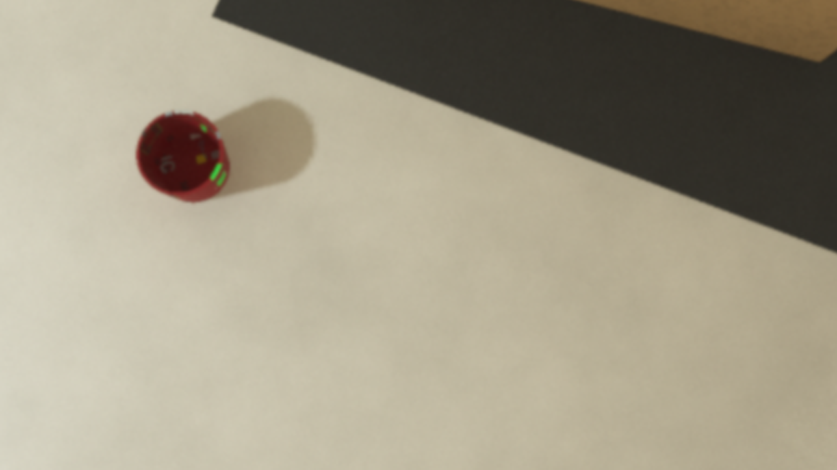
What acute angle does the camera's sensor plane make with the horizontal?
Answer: 9 degrees
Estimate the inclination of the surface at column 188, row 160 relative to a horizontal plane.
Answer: 0 degrees
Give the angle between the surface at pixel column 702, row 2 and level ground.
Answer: 90 degrees
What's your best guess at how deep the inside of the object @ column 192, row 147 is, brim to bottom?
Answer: 2.6 cm
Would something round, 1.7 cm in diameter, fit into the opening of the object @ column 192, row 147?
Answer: yes
